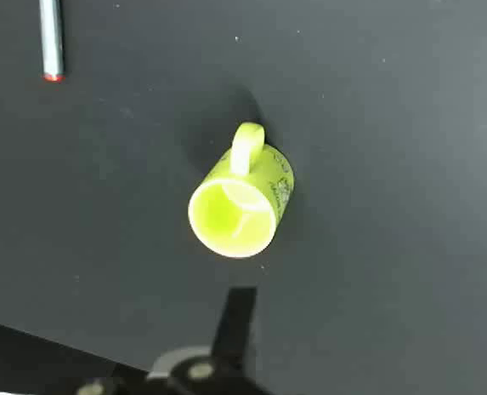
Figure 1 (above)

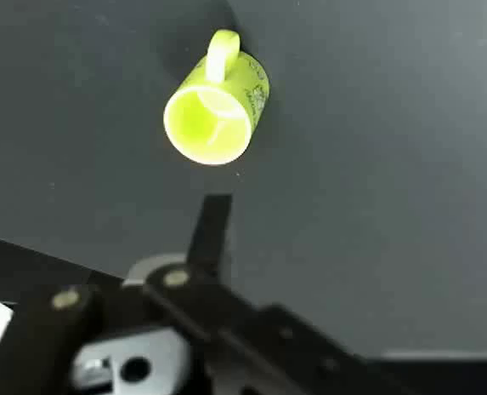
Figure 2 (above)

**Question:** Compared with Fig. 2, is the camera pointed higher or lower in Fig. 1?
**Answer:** higher

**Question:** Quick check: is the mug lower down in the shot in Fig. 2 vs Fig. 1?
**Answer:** no

